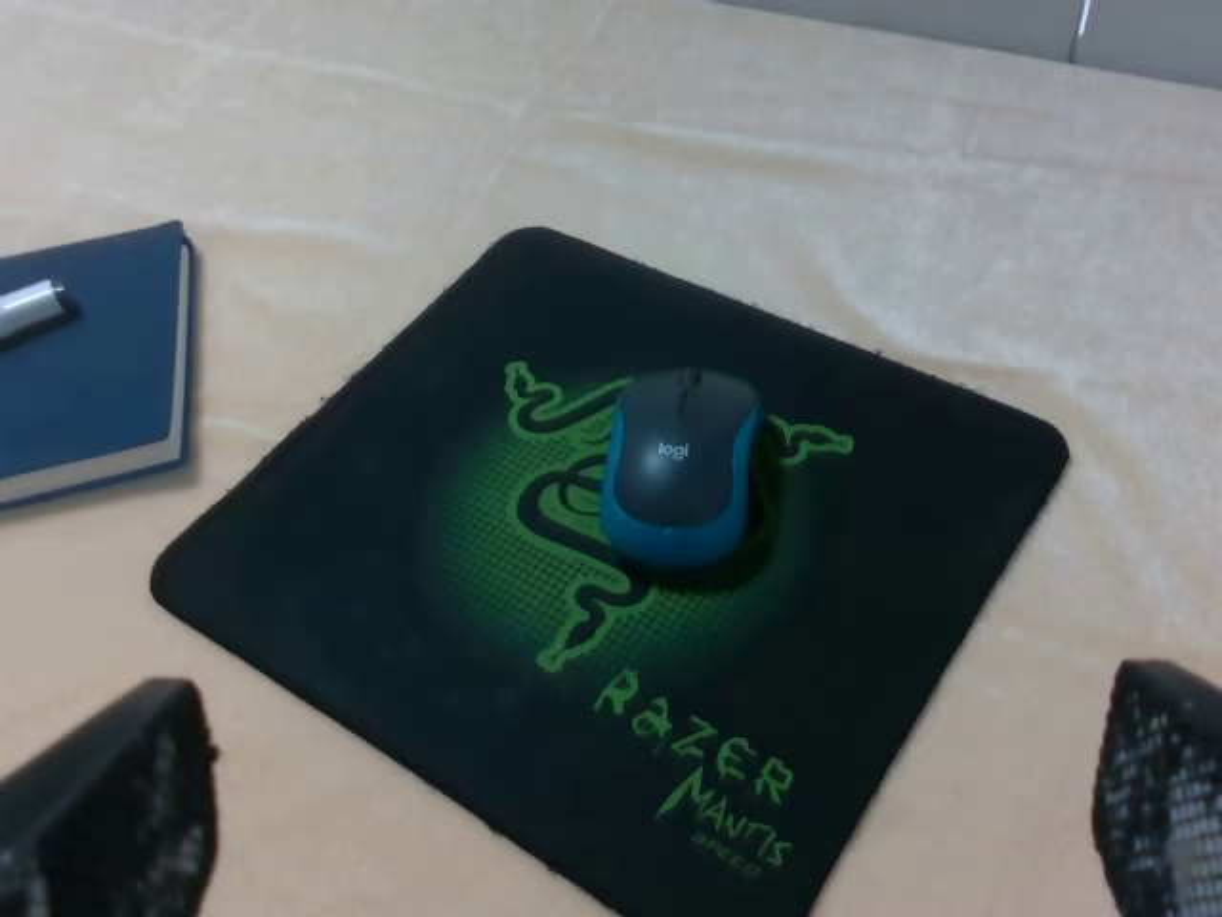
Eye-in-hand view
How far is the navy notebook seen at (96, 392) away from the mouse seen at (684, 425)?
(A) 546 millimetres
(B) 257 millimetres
(B)
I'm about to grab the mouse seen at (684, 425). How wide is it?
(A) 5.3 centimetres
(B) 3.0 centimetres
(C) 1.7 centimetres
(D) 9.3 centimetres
(A)
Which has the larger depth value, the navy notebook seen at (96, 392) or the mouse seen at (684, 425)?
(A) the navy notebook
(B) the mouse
(A)
